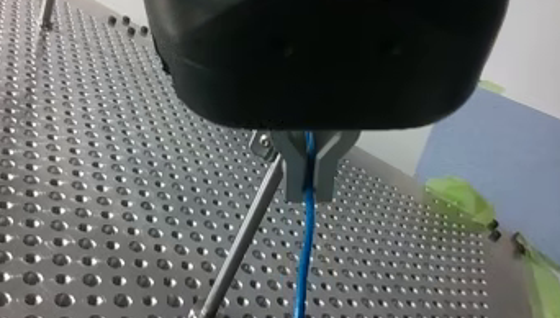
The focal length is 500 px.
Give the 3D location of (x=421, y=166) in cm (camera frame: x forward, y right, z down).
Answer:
(73.4, 20.7, 1.1)

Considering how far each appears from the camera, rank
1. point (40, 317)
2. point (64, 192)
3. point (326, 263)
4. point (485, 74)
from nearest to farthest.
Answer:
point (40, 317) < point (64, 192) < point (326, 263) < point (485, 74)

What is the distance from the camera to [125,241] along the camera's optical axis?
0.293m

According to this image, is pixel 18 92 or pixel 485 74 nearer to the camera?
pixel 18 92

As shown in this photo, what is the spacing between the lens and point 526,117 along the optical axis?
0.945 meters

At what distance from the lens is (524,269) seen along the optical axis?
512 mm

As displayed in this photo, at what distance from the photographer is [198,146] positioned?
0.442m

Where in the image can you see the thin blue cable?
[303, 274]

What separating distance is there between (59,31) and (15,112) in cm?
20.5

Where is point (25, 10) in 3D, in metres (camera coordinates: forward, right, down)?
(0.549, -0.280, -0.163)

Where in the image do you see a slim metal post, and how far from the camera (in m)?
(239, 240), 0.240 m

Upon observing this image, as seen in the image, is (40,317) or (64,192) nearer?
(40,317)

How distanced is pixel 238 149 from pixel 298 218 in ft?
0.341

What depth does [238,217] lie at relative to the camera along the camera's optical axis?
374 mm

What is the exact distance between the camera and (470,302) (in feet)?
1.332

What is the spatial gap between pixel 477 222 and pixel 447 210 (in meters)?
0.038

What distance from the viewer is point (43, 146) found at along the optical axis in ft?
1.124

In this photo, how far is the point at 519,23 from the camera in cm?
112.7
